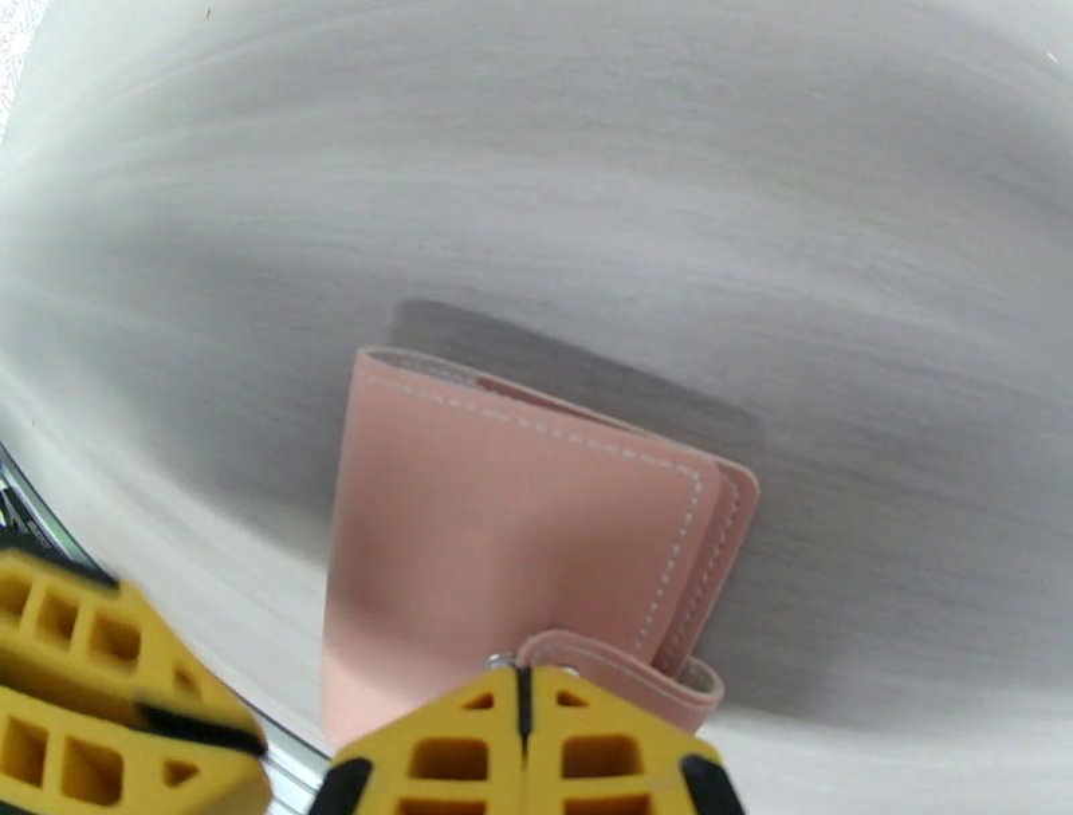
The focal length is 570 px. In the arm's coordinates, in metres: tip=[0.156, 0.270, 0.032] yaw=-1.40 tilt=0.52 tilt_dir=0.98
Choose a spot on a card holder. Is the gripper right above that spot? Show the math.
Card holder: at (496, 536)
Spot straight below the gripper: (591, 633)
Offset right in the picture ~ -0.013 m
Offset up in the picture ~ 0.027 m
Picture right, in the arm's axes = (cos(yaw), sin(yaw)) = (cos(-1.40), sin(-1.40)) = (0.170, -0.985)
Picture up, in the arm's axes = (-sin(yaw), cos(yaw)) = (0.985, 0.170)
Move = offset right * picture right + offset up * picture up = -0.013 * (0.170, -0.985) + 0.027 * (0.985, 0.170) = (0.024, 0.017) m
Goal = tip + move = (0.156, 0.270) + (0.024, 0.017) = (0.180, 0.287) m
Distance to move = sqrt(0.024**2 + 0.017**2) = 0.029 m
Lined up (within 0.02 m)? 0.029 >= 0.02, so no
